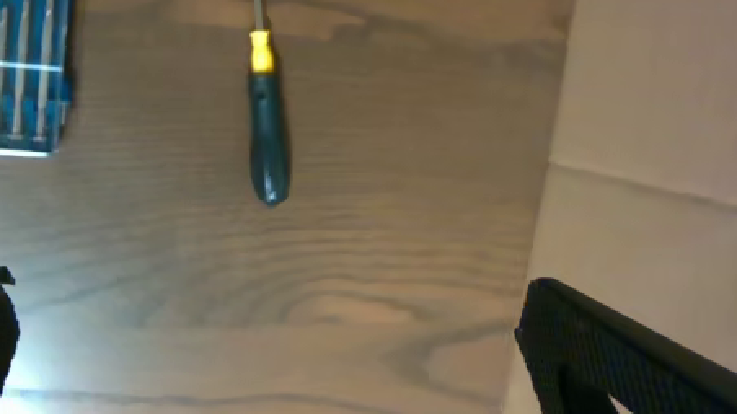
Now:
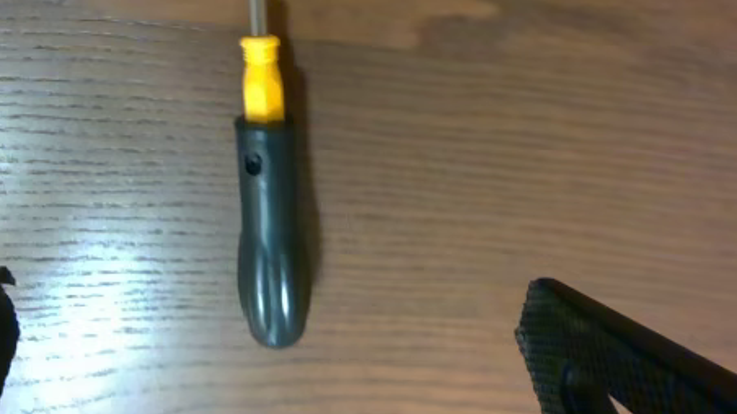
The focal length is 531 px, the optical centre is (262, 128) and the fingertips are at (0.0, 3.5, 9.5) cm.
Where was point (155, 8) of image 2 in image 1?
[204, 19]
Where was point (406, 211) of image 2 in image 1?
[333, 129]
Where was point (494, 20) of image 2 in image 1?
[366, 26]
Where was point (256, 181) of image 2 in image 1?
[261, 103]
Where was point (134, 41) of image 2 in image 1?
[192, 35]
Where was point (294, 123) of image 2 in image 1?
[277, 75]
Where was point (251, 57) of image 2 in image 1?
[256, 41]
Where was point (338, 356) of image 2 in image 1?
[301, 224]
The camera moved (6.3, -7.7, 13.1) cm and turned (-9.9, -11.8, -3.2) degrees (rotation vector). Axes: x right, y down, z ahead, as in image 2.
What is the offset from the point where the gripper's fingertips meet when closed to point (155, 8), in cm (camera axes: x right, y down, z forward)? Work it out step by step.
In image 1: (204, 19)
Lens distortion: small
Corrected for the turn = (204, 19) rotated by (9.9, 11.8, 3.2) degrees = (323, -82)
Shift in x = 323 - 155 = 168 px
Pixels from centre = 323 - 262 = 61 px
Depth = (focal length * move right - pixels from centre * move ahead) / shift = (531 * 6.3 - 61 * 13.1) / 168 = (3345.3 - 799.1) / 168 = 2546.2 / 168 = 15.2 cm
Right of the camera = (x - centre x) * depth / focal length = (155 - 262) * 15.2 / 531 = -3.1 cm
Down from the camera = (y - centre y) * depth / focal length = (8 - 128) * 15.2 / 531 = -3.4 cm
From the fingertips = (right, down, depth) - fingertips = (-3.1, -3.4, 15.2) - (0.0, 3.5, 9.5) = (-3.1, -6.9, 5.7) cm
Between the fingers? no
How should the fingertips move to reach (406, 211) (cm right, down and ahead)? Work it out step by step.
In image 1: (333, 129)
Lens distortion: small
Corrected for the turn = (333, 129) rotated by (9.9, 11.8, 3.2) degrees = (454, 41)
Shift in y = 41 - 211 = -170 px
Pixels from centre = 41 - 128 = -87 px
Depth = (focal length * move down - pixels from centre * move ahead) / shift = (531 * (-7.7) - (-87) * 13.1) / (-170) = (-4088.7 - (-1139.7)) / (-170) = -2949 / (-170) = 17.3 cm
Right of the camera = (x - centre x) * depth / focal length = (406 - 262) * 17.3 / 531 = 4.7 cm
Down from the camera = (y - centre y) * depth / focal length = (211 - 128) * 17.3 / 531 = 2.7 cm
From the fingertips = (right, down, depth) - fingertips = (4.7, 2.7, 17.3) - (0.0, 3.5, 9.5) = (4.7, -0.8, 7.8) cm
Between the fingers? no
